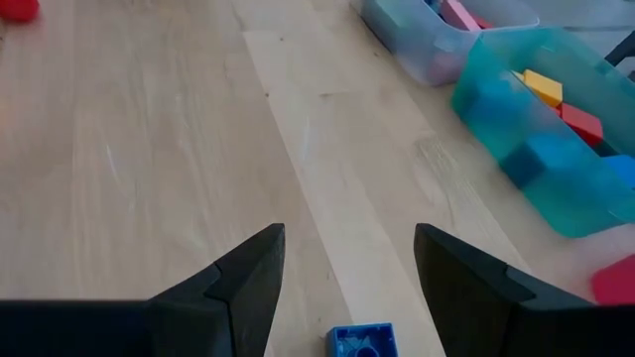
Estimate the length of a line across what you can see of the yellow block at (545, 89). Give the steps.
True span ≈ 3.9 cm
Opposite edges: (524, 79), (561, 97)
Span in the image = sqrt((561 - 524)^2 + (97 - 79)^2) = 41 px
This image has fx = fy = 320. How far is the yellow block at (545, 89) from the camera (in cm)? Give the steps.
Distance = focal length * true span / span in the image = 320 * 3.9 / 41 = 30.4 cm
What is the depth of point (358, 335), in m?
0.166
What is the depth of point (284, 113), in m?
0.268
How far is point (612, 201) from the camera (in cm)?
21.3
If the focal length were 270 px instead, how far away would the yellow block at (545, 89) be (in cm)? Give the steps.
Distance = focal length * true span / span in the image = 270 * 3.9 / 41 = 25.7 cm
